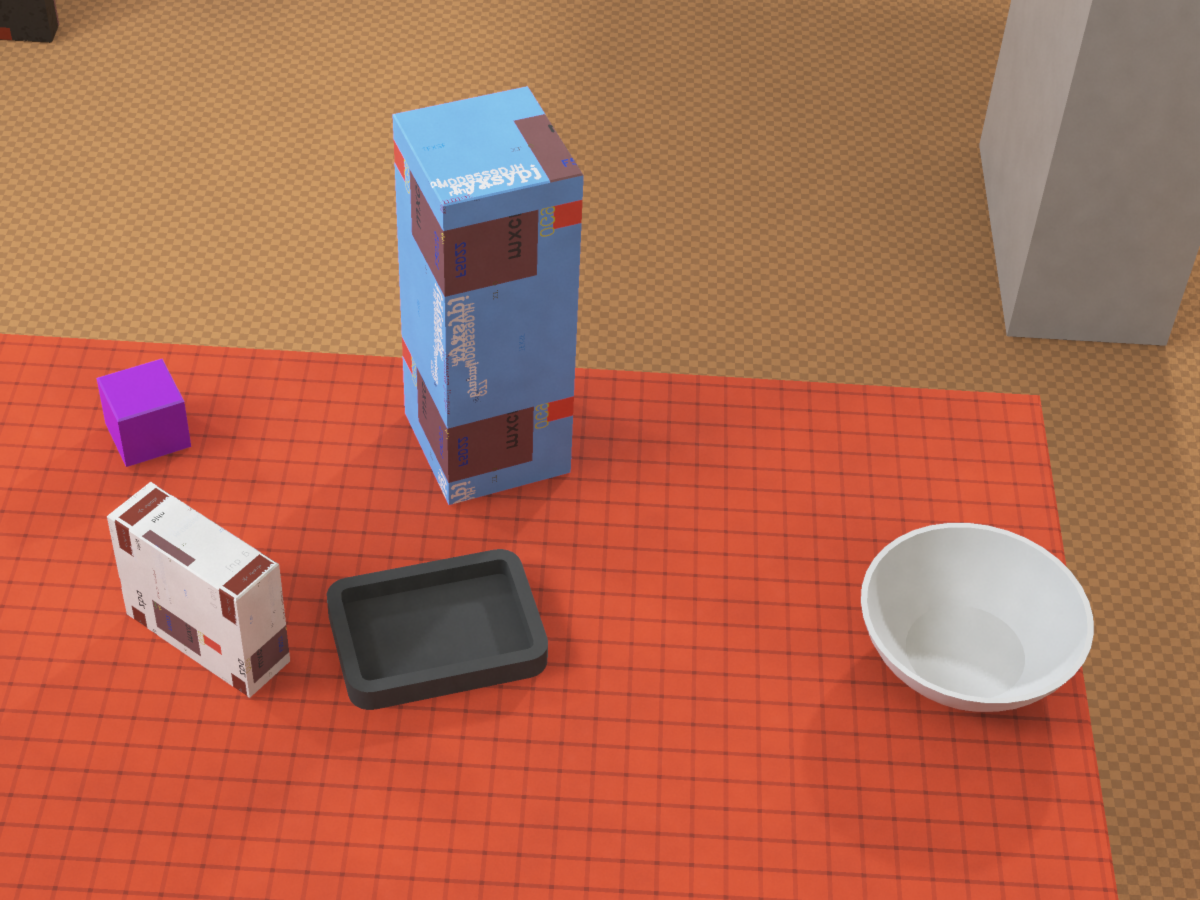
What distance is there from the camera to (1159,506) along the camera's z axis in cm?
209.5

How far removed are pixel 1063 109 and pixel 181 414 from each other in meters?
1.240

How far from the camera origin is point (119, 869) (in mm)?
906

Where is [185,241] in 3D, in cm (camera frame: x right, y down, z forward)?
(-48.1, -24.2, 232.5)

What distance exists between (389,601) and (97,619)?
146 mm

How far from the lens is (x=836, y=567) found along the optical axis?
1049 millimetres

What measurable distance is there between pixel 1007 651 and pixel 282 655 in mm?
362

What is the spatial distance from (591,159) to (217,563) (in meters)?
1.589

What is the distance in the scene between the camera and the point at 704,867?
92.0 centimetres

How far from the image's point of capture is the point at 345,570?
40.71 inches

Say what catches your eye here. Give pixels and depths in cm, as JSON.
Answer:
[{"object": "tray", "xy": [436, 629], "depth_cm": 100.6}, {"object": "box", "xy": [200, 588], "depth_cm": 93.7}]

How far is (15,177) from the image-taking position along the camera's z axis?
2.393 metres

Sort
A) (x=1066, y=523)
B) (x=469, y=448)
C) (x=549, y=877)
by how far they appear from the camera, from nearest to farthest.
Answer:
1. (x=549, y=877)
2. (x=469, y=448)
3. (x=1066, y=523)

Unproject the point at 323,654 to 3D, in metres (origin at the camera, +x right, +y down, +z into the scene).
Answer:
(-0.138, 0.102, 0.996)

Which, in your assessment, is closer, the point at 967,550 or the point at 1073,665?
the point at 1073,665

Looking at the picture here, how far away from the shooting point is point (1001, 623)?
3.353 feet

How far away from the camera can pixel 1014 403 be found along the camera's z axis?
1.140 meters

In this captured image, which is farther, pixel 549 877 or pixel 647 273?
pixel 647 273
